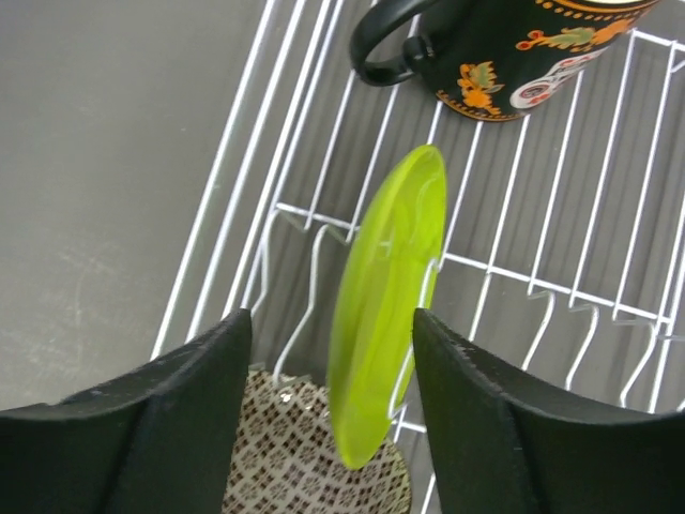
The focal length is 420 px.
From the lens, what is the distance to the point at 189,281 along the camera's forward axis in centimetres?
27.4

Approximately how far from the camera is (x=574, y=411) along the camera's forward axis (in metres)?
0.07

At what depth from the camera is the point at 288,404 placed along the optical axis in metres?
0.26

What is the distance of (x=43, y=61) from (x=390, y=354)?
11.42 inches

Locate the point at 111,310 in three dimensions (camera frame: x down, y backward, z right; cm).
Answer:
(3.2, -26.8, -14.8)

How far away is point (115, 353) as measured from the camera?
26.7cm

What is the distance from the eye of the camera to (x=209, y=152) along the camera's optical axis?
0.917 feet

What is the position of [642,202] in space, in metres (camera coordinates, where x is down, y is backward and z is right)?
(-0.042, -0.301, 0.218)

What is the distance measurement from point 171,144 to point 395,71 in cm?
15.2

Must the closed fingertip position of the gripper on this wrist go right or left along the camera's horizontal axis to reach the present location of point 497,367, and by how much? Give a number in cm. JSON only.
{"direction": "right", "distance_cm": 3.8}

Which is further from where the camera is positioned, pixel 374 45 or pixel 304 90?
pixel 304 90

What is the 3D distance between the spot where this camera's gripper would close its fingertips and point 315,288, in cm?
13.0

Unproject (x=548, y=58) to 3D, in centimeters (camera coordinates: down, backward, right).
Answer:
(-9.9, -20.4, 10.2)

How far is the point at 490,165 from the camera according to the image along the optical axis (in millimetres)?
292

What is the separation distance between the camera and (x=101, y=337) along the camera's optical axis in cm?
26.6

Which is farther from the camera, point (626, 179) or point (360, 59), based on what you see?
point (626, 179)

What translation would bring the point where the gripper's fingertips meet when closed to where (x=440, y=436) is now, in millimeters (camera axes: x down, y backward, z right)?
(12, 73, 22)

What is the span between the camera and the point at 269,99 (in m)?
0.28

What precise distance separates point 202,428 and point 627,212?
13.09 inches

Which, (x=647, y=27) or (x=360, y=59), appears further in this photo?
(x=647, y=27)

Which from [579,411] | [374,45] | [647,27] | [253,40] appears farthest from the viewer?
[647,27]

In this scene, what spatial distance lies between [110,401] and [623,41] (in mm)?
391

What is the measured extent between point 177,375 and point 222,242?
19.9cm

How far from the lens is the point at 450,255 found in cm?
28.4

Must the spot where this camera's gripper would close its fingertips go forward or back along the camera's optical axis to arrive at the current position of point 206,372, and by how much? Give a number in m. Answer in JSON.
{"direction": "back", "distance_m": 0.060}

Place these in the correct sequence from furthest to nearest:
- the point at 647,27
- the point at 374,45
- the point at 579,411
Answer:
the point at 647,27 > the point at 374,45 > the point at 579,411

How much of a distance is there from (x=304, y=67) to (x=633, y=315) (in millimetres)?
291
